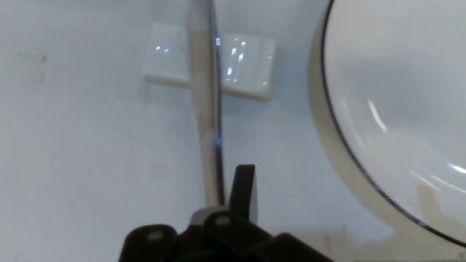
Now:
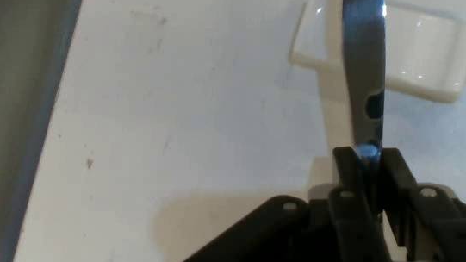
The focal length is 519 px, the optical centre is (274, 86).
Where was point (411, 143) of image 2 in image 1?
[241, 134]
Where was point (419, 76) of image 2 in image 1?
[237, 81]
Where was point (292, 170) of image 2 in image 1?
[152, 167]
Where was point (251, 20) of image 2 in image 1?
[113, 51]
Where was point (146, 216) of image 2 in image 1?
[39, 218]
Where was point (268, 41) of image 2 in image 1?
[128, 67]
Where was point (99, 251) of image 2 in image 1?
[4, 250]
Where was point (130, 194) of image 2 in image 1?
[26, 202]
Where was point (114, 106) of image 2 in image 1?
[8, 132]
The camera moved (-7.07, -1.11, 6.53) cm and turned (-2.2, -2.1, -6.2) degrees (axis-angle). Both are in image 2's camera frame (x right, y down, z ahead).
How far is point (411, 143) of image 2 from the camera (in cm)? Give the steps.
Same point in image 1: (241, 134)
Lens distortion: small
Corrected for the turn = (241, 134) rotated by (2.2, 2.1, 6.2) degrees = (256, 111)
Parallax in x = 256 − 411 = -155 px
Pixels from centre = 256 − 274 = -18 px
Depth = (focal length × move right − pixels from centre × move ahead) ÷ parallax = (519 × (-7.07) − (-18) × 6.53) ÷ (-155) = (-3669.33 − (-117.54)) ÷ (-155) = -3551.79 ÷ (-155) = 22.9 cm
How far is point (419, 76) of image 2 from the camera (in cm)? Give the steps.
Same point in image 1: (237, 81)
Lens distortion: small
Corrected for the turn = (237, 81) rotated by (2.2, 2.1, 6.2) degrees = (258, 58)
Parallax in x = 258 − 419 = -161 px
Pixels from centre = 258 − 274 = -16 px
Depth = (focal length × move right − pixels from centre × move ahead) ÷ parallax = (519 × (-7.07) − (-16) × 6.53) ÷ (-161) = (-3669.33 − (-104.48)) ÷ (-161) = -3564.85 ÷ (-161) = 22.1 cm
